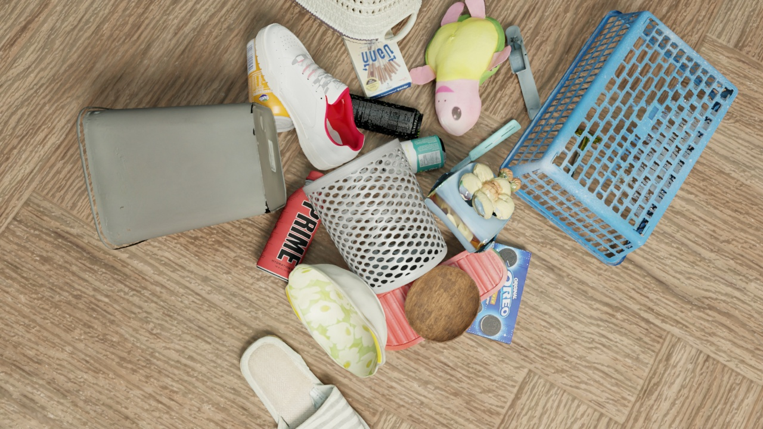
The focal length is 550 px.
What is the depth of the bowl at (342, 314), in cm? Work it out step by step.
Edge pixels: (297, 265), (383, 364)
Actual span across the view ≈ 19.1 cm
Span in pixels = √((383 − 297)² + (364 − 265)²) = 131 px
Distance from the camera = focal length × actual span / span in pixels = 550 × 19.1 / 131 = 80.2 cm
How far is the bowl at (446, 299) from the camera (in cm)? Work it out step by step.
Edge pixels: (442, 264), (442, 342)
Actual span across the view ≈ 11.3 cm
Span in pixels = 342 − 264 = 78 px
Distance from the camera = focal length × actual span / span in pixels = 550 × 11.3 / 78 = 79.7 cm
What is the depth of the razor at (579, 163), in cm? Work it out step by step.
Edge pixels: (598, 122), (598, 197)
Actual span across the view ≈ 12.6 cm
Span in pixels = 197 − 122 = 75 px
Distance from the camera = focal length × actual span / span in pixels = 550 × 12.6 / 75 = 92.4 cm
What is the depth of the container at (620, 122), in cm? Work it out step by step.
Edge pixels: (683, 40), (554, 225)
Actual span across the view ≈ 35.5 cm
Span in pixels = √((683 − 554)² + (225 − 40)²) = 226 px
Distance from the camera = focal length × actual span / span in pixels = 550 × 35.5 / 226 = 86.4 cm
